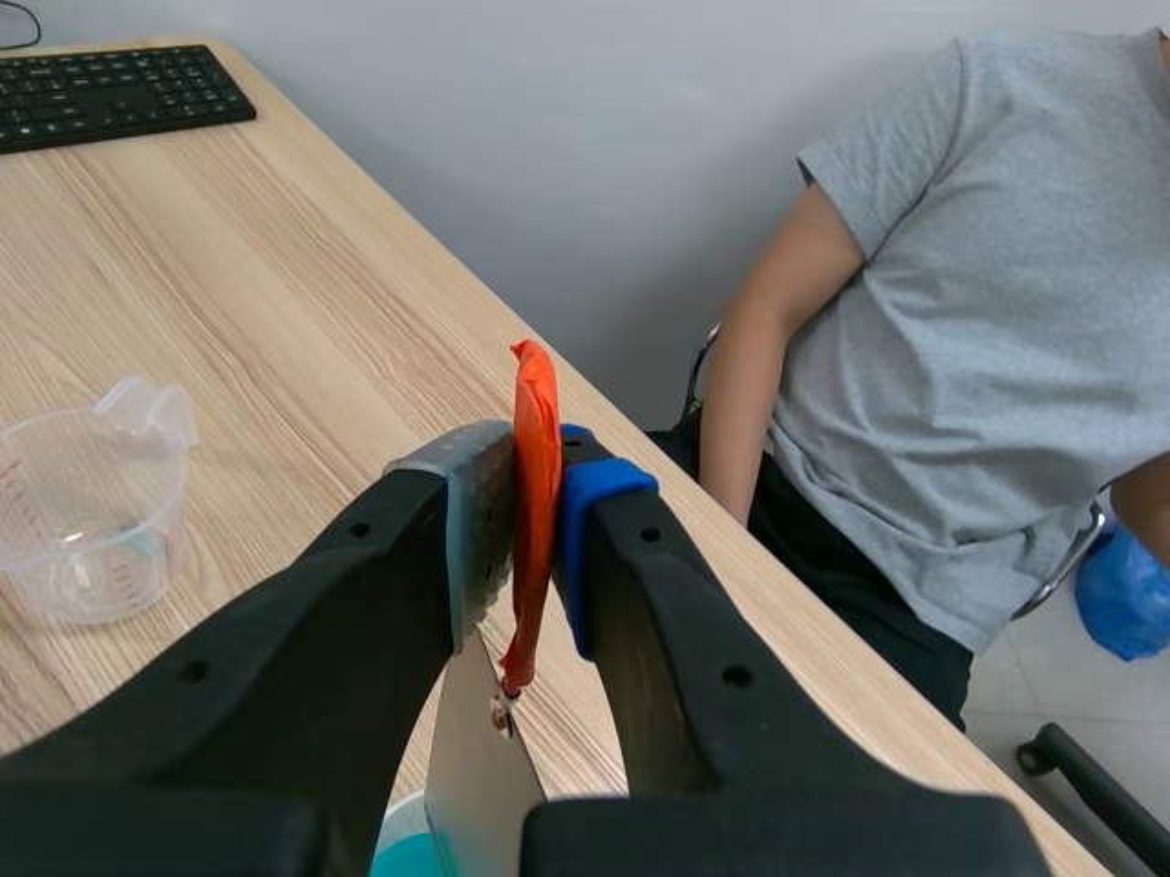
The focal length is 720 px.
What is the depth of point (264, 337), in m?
0.54
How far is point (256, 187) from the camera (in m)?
0.64
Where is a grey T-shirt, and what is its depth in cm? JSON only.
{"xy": [980, 382], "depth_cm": 68.7}
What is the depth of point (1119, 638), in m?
1.56
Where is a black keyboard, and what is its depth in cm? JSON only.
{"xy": [70, 99], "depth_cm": 62.1}
